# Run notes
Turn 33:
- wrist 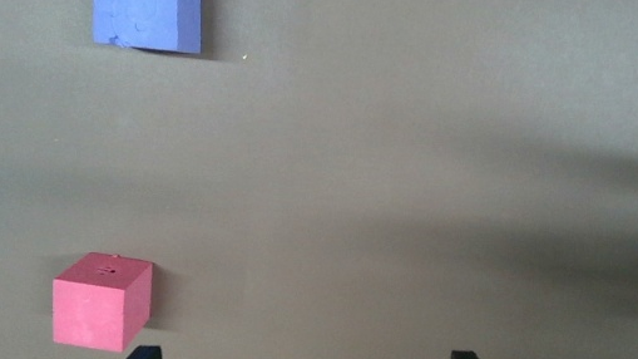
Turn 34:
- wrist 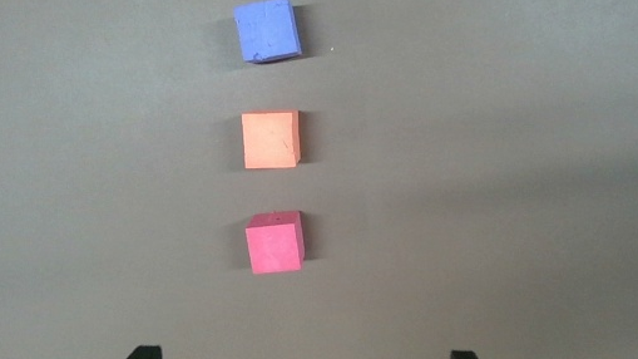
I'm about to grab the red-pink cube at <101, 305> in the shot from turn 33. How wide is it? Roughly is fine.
From the image, the width of the red-pink cube at <101, 305> in the shot from turn 33 is estimated at 9cm.
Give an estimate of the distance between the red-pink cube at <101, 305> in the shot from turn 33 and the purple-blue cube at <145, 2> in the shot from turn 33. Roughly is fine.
The estimated distance from the purple-blue cube at <145, 2> in the shot from turn 33 to the red-pink cube at <101, 305> in the shot from turn 33 is 24cm.
